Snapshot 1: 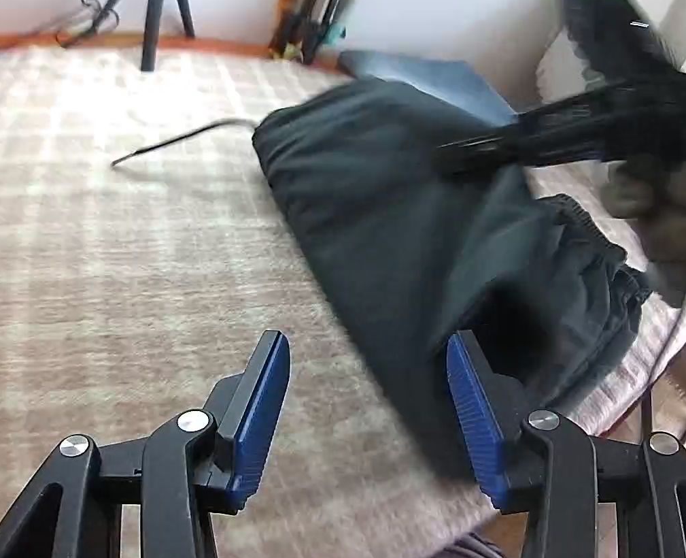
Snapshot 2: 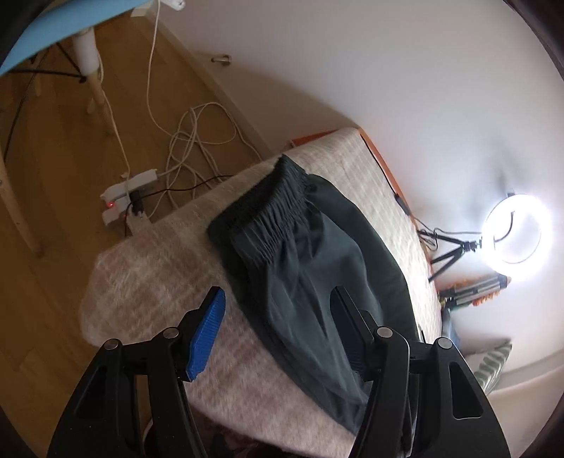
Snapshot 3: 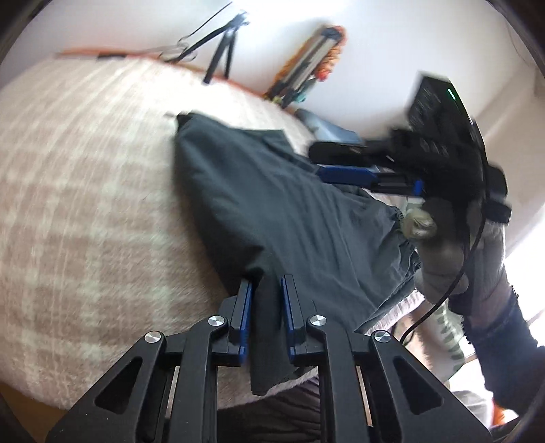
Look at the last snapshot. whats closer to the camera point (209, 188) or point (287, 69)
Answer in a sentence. That would be point (209, 188).
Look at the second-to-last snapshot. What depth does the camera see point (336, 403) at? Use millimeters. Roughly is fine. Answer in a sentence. It's about 162 millimeters away.
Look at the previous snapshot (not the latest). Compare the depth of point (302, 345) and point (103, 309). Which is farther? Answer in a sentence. My answer is point (302, 345).
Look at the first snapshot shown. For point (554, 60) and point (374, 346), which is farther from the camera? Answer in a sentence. Point (554, 60) is the farther one.
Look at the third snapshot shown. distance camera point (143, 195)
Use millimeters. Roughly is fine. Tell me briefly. Approximately 152 millimeters.
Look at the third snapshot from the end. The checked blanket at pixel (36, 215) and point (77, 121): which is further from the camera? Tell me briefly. Point (77, 121), I'd say.
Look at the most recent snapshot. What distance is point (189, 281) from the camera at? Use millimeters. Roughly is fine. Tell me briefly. 138 millimeters from the camera.
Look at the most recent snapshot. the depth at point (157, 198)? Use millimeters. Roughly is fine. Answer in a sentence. The camera is 159 millimeters from point (157, 198).
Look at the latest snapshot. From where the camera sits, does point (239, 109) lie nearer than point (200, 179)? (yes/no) No
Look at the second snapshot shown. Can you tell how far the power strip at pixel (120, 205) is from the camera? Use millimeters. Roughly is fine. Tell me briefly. Maybe 355 millimeters.
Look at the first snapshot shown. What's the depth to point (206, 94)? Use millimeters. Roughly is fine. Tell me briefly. Estimated at 407 millimeters.
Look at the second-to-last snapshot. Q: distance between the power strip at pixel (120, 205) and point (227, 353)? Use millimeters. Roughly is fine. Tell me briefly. Best guess: 390 millimeters.
